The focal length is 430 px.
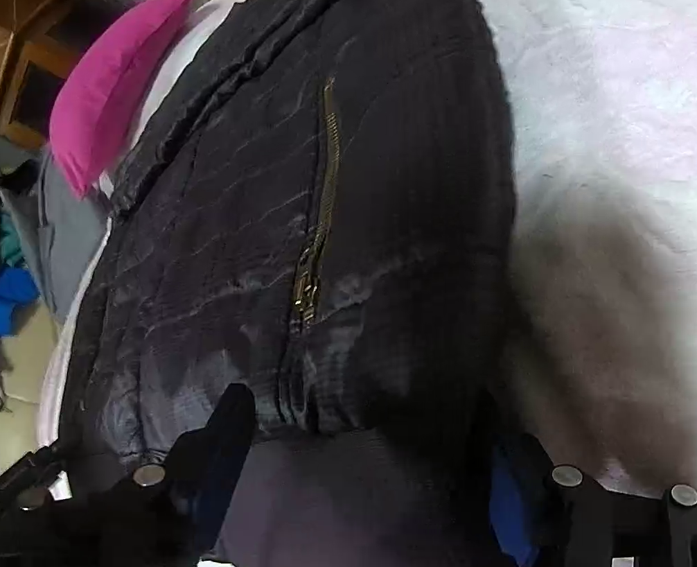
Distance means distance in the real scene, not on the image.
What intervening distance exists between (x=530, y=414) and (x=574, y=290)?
3.7cm

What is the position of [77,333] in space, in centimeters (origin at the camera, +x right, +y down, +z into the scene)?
(-32.2, 5.9, 43.3)

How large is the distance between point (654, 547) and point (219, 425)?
97 mm

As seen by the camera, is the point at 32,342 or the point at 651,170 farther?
the point at 32,342

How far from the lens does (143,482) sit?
0.069 meters

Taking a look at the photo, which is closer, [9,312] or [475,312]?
[475,312]

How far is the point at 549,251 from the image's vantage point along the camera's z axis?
0.119 metres

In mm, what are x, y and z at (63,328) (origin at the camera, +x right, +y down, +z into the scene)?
(-612, 97, 767)

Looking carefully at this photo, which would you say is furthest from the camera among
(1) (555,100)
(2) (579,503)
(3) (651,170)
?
(1) (555,100)

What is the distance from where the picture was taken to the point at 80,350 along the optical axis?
1.327 ft

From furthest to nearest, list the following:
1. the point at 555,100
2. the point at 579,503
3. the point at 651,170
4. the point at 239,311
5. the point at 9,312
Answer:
the point at 9,312 > the point at 239,311 > the point at 555,100 > the point at 651,170 > the point at 579,503

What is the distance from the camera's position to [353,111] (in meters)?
0.183

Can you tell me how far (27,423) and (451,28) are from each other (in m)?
0.988

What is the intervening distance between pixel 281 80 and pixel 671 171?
0.247 meters

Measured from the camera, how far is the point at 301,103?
0.232 meters

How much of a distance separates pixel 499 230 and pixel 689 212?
58 millimetres

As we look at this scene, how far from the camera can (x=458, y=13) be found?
0.157 metres

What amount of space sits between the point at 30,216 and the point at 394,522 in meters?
1.058

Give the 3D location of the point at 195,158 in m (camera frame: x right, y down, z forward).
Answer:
(-0.134, -0.109, 0.347)

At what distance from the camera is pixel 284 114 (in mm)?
241

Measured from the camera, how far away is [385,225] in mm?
140

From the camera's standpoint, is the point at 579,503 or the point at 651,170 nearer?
the point at 579,503

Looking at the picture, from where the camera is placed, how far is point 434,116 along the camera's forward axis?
142 mm
